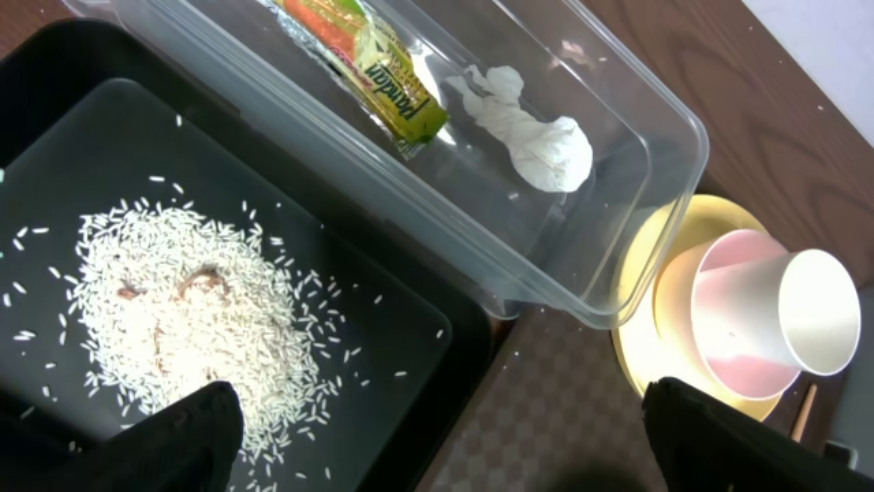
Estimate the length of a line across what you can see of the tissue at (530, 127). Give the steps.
Real size ≈ 9.0 cm
Endpoints: (486, 76), (579, 185)
Size in pixels = √((579 - 486)² + (185 - 76)²) = 143 px
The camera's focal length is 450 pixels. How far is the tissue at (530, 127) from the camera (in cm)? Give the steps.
Depth = focal length × real size / size in pixels = 450 × 9.0 / 143 = 28.3 cm
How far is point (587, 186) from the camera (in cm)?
31.2
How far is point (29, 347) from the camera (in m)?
0.215
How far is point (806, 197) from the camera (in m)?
0.413
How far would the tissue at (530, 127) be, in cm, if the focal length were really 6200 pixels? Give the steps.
Depth = focal length × real size / size in pixels = 6200 × 9.0 / 143 = 390.2 cm
